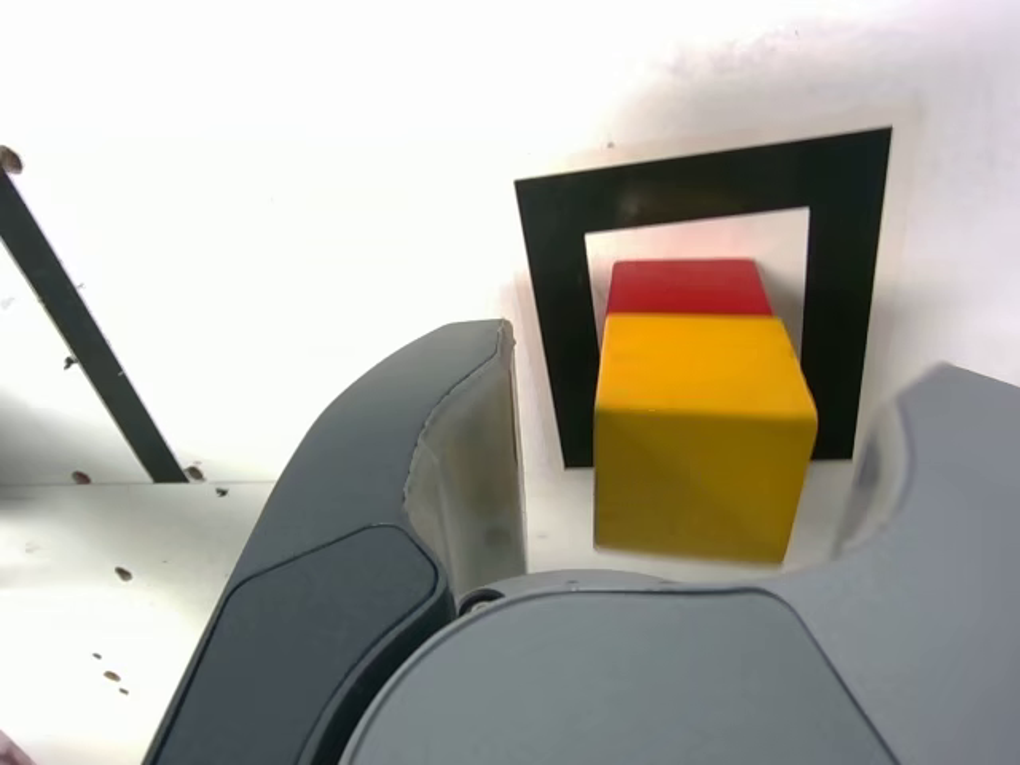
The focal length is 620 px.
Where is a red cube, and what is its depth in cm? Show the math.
Pixel: (687, 286)
Edge pixels: (611, 286), (764, 287)
Span in the image = √((764 − 611)² + (287 − 286)²) = 153 px
Real span ≈ 3.9 cm
Depth = focal length × real span ÷ span in the image = 620 × 3.9 ÷ 153 = 15.8 cm
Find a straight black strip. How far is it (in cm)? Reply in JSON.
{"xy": [80, 353], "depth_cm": 24.6}
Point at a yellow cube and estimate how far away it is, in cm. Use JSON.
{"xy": [700, 432], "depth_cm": 11.7}
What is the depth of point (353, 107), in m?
0.175
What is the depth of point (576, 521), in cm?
24.4
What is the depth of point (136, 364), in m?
0.244
